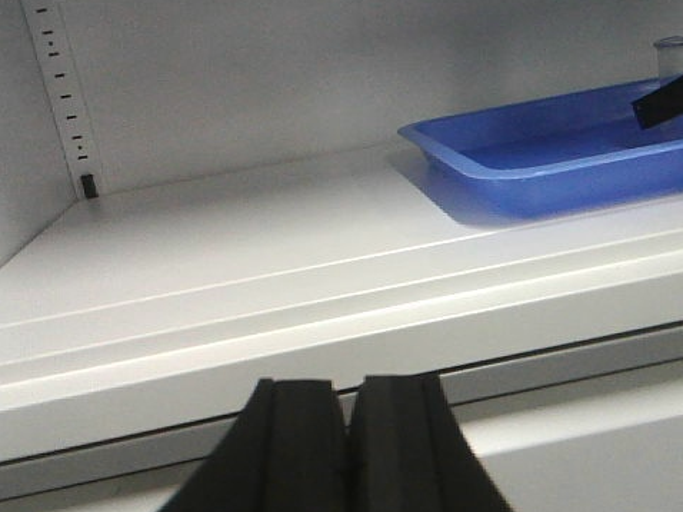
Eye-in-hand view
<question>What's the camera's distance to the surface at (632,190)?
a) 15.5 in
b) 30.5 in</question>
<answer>a</answer>
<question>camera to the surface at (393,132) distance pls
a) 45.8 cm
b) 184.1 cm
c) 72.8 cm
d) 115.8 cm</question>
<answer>c</answer>
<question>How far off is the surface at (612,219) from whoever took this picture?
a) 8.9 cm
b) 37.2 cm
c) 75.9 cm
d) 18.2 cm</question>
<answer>b</answer>
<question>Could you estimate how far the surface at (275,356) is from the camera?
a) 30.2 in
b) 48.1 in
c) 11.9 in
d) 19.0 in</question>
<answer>c</answer>
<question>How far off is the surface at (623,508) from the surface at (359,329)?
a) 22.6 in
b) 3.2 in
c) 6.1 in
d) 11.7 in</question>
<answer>c</answer>
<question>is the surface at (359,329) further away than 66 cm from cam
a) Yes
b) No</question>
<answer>b</answer>
